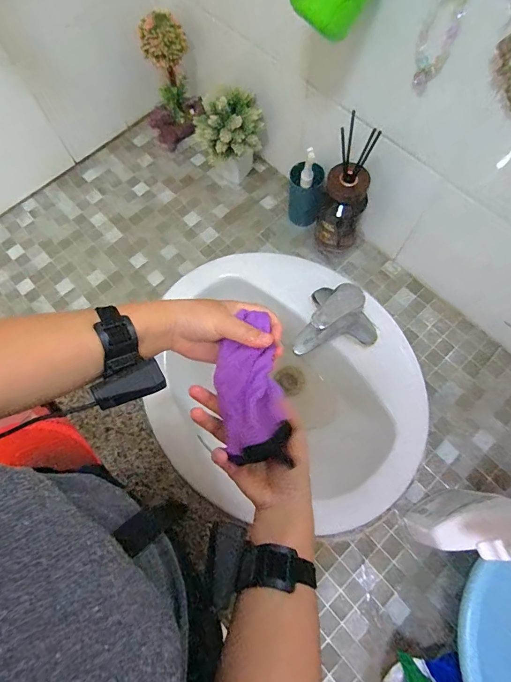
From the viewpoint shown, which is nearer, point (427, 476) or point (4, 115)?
point (427, 476)

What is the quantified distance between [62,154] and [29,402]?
2.002ft

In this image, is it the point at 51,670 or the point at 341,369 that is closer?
the point at 51,670

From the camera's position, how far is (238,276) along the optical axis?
26.48 inches

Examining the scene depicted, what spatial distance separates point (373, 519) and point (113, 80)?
0.87m

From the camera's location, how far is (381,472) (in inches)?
21.99

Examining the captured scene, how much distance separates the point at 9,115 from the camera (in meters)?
0.64

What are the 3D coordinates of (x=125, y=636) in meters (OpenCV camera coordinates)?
(-0.070, 0.159, 0.200)

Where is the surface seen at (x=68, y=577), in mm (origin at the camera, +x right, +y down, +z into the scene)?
(-106, 134, 210)

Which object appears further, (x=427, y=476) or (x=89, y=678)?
(x=427, y=476)

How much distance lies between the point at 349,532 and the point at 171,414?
31.9 centimetres

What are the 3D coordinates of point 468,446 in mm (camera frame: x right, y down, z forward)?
(320, 158, 558)

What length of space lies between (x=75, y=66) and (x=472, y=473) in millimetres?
923

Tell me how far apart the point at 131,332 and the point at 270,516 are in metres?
0.24

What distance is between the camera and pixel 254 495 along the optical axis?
1.304 ft

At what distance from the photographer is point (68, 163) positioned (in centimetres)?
75.8

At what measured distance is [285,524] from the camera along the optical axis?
376mm

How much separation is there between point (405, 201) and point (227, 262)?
31.4 centimetres

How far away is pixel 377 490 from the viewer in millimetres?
547

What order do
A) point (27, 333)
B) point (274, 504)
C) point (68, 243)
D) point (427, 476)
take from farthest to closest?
point (68, 243) → point (427, 476) → point (274, 504) → point (27, 333)

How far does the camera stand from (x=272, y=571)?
0.34 meters

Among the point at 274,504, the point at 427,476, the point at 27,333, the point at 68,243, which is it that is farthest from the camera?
the point at 68,243

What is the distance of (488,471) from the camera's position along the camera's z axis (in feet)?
1.77
